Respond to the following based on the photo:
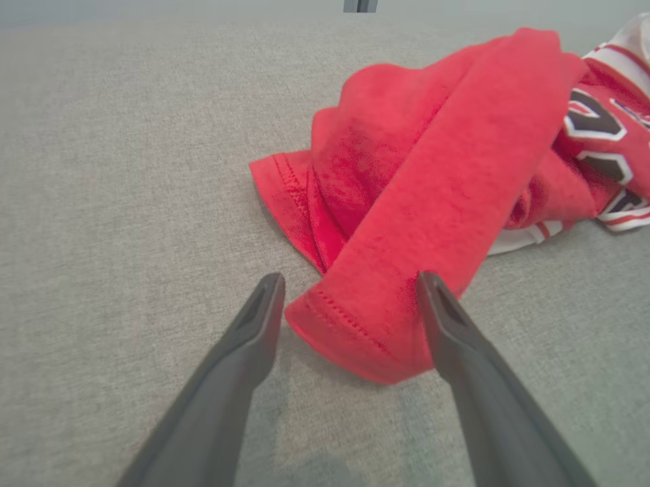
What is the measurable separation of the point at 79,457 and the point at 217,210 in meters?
0.106

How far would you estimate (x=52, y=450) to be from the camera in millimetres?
108

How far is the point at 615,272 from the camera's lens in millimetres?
169

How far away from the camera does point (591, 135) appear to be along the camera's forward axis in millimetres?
126

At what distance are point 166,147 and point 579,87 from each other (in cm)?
21.0

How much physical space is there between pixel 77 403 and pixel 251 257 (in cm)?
7.9

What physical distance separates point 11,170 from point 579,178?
0.870 feet

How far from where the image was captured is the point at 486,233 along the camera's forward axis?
0.110 metres

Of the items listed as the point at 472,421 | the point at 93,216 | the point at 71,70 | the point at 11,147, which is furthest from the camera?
the point at 71,70

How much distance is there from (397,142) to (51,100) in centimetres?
20.8

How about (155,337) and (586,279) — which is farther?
(586,279)

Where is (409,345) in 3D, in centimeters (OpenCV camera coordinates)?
(2.8, 3.4, 10.7)

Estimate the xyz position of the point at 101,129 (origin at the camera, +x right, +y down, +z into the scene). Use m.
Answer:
(-0.121, -0.062, 0.192)

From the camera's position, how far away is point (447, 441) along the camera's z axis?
4.72 inches

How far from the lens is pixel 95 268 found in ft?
0.469

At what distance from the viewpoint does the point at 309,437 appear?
0.116 meters

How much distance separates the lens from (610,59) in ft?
0.594

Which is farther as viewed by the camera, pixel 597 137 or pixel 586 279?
pixel 586 279

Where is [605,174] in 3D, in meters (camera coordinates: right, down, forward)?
(0.124, -0.031, 0.135)

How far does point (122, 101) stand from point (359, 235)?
18.1cm

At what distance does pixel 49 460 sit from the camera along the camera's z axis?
10.6 cm

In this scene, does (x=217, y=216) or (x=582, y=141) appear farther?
(x=217, y=216)

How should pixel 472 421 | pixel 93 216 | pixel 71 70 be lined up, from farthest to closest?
pixel 71 70, pixel 93 216, pixel 472 421
